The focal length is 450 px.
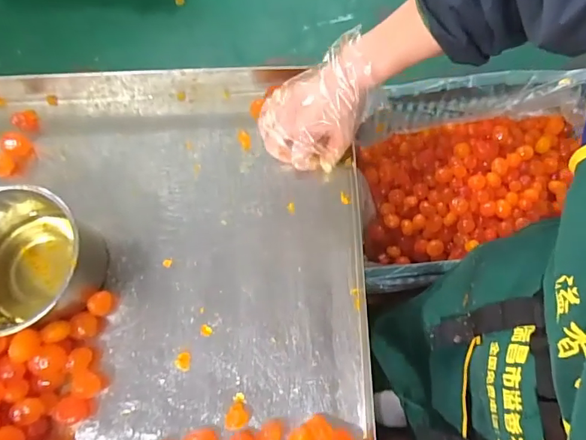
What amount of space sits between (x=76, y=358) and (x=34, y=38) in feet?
4.761

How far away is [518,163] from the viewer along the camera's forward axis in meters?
0.743

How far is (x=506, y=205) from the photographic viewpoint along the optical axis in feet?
2.418

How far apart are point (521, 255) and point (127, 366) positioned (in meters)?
0.438

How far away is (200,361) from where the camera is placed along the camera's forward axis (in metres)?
0.530

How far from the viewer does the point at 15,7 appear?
156.3 cm

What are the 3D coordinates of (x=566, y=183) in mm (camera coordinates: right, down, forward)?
(482, -65, 739)

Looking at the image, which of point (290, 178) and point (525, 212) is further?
point (525, 212)

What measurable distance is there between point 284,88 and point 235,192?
14.3 cm

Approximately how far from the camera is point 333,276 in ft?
1.759

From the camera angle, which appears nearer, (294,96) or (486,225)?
(294,96)

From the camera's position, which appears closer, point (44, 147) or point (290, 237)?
point (290, 237)

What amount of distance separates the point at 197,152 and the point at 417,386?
46.6 cm

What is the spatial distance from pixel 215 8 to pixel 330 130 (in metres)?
1.591

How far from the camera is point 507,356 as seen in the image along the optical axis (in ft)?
1.193

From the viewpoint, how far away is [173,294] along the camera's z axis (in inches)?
21.72

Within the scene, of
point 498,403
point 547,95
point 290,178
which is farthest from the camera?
point 547,95

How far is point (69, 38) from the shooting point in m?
1.642

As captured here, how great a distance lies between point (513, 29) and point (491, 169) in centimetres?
40.6

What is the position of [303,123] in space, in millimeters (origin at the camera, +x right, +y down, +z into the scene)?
(14, -110, 510)

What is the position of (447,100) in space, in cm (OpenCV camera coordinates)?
(26.5, -20.5, 74.1)

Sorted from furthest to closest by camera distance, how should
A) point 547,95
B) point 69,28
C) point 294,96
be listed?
point 69,28, point 547,95, point 294,96

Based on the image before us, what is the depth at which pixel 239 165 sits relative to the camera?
1.930 ft
